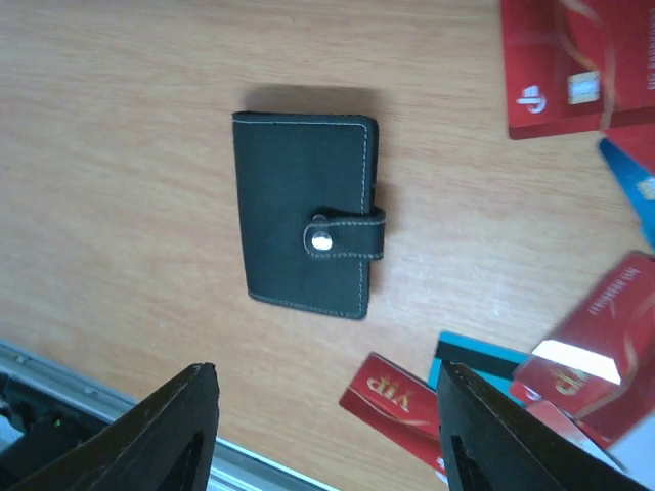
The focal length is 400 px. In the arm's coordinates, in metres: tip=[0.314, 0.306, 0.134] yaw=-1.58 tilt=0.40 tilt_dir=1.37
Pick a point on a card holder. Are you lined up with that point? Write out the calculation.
Card holder: pixel (312, 225)
Spot straight below the gripper: (421, 227)
Gap right in the picture ~ -0.049 m
Gap up in the picture ~ 0.002 m
Picture right, in the arm's axes = (cos(yaw), sin(yaw)) = (cos(-1.58), sin(-1.58)) = (-0.009, -1.000)
Picture up, in the arm's axes = (-sin(yaw), cos(yaw)) = (1.000, -0.009)
Move = gap right * picture right + gap up * picture up = -0.049 * (-0.009, -1.000) + 0.002 * (1.000, -0.009) = (0.002, 0.049) m
New position = tip + move = (0.314, 0.306) + (0.002, 0.049) = (0.316, 0.355) m
Length of the move = sqrt(0.002**2 + 0.049**2) = 0.049 m
Lined up (within 0.02 m)? 0.049 >= 0.02, so no
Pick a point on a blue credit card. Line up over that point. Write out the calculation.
Blue credit card: pixel (636, 179)
Spot straight below the gripper: (421, 227)
Gap right in the picture ~ 0.082 m
Gap up in the picture ~ 0.032 m
Picture right, in the arm's axes = (cos(yaw), sin(yaw)) = (cos(-1.58), sin(-1.58)) = (-0.009, -1.000)
Picture up, in the arm's axes = (-sin(yaw), cos(yaw)) = (1.000, -0.009)
Move = gap right * picture right + gap up * picture up = 0.082 * (-0.009, -1.000) + 0.032 * (1.000, -0.009) = (0.031, -0.082) m
New position = tip + move = (0.314, 0.306) + (0.031, -0.082) = (0.345, 0.224) m
Length of the move = sqrt(0.031**2 + (-0.082)**2) = 0.088 m
Lined up to begin with (within 0.02 m)? 0.088 >= 0.02, so no
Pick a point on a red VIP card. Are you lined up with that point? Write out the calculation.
Red VIP card: pixel (385, 396)
Spot straight below the gripper: (421, 227)
Gap right in the picture ~ -0.013 m
Gap up in the picture ~ -0.113 m
Picture right, in the arm's axes = (cos(yaw), sin(yaw)) = (cos(-1.58), sin(-1.58)) = (-0.009, -1.000)
Picture up, in the arm's axes = (-sin(yaw), cos(yaw)) = (1.000, -0.009)
Move = gap right * picture right + gap up * picture up = -0.013 * (-0.009, -1.000) + (-0.113) * (1.000, -0.009) = (-0.113, 0.014) m
New position = tip + move = (0.314, 0.306) + (-0.113, 0.014) = (0.201, 0.320) m
Length of the move = sqrt((-0.113)**2 + 0.014**2) = 0.114 m
Lined up (within 0.02 m)? 0.114 >= 0.02, so no
